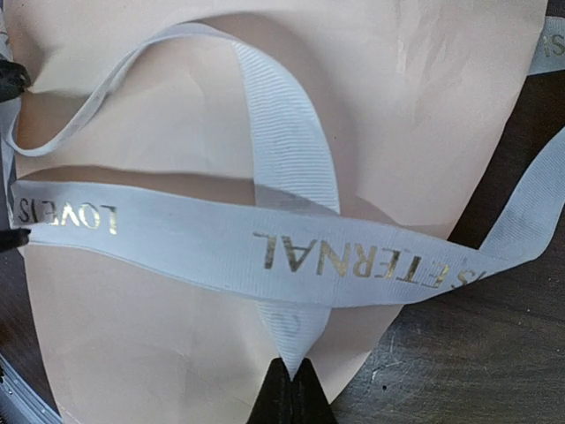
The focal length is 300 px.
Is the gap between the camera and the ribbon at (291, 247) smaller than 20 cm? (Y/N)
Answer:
Y.
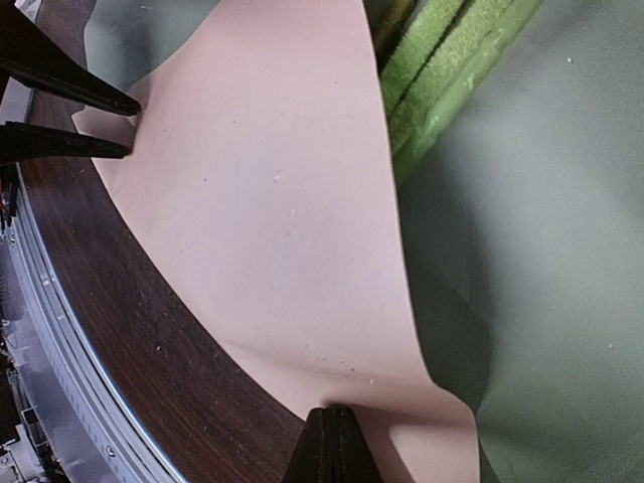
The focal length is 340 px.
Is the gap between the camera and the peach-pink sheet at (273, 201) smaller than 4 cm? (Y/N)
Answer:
N.
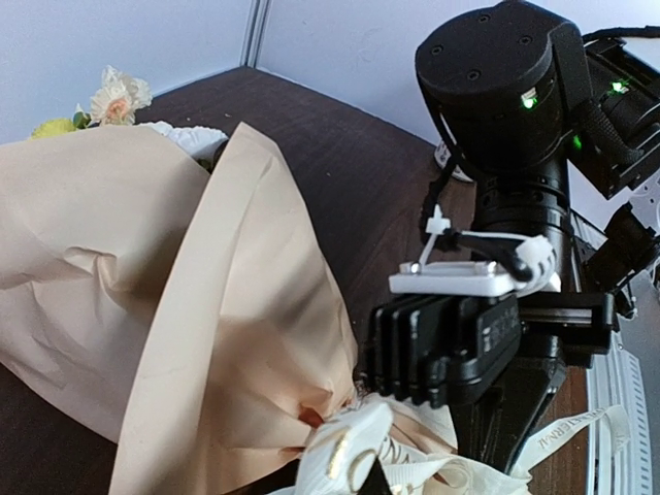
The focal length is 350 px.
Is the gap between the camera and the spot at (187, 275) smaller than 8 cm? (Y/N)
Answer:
N.
